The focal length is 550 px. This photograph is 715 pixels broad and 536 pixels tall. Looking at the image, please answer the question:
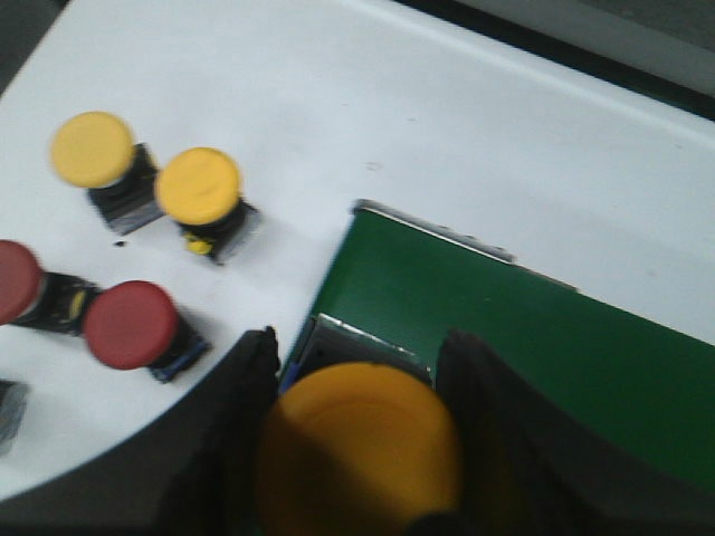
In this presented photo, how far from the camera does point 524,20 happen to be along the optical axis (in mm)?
362

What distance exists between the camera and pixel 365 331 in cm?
24.6

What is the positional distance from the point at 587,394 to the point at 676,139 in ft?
0.68

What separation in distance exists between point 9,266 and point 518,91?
306mm

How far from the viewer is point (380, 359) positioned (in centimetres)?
13.1

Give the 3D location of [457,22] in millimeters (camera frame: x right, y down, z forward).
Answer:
(68, -151, 377)

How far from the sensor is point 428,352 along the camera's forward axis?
9.60 inches

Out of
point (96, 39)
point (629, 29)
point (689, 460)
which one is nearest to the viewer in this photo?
point (689, 460)

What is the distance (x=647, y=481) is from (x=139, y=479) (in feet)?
0.20

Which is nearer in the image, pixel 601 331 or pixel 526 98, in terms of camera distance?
pixel 601 331

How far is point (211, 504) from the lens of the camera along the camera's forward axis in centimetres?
7.7

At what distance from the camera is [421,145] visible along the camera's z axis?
0.35 meters

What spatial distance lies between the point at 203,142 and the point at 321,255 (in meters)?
0.10

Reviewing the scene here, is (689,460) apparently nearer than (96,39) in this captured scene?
Yes

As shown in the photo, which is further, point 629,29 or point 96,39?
point 96,39

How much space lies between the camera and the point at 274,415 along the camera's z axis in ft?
0.33

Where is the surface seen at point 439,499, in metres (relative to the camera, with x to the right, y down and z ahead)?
(0.014, 0.044, 0.094)

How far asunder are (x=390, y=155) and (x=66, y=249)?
199 millimetres

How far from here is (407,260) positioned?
0.26m

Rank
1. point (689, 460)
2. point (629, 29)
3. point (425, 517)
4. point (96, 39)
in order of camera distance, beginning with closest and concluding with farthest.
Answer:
1. point (425, 517)
2. point (689, 460)
3. point (629, 29)
4. point (96, 39)

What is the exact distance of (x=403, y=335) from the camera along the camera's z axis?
245mm

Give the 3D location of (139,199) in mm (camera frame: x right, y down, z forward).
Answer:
(-118, -24, 295)

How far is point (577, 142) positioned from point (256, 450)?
1.033ft
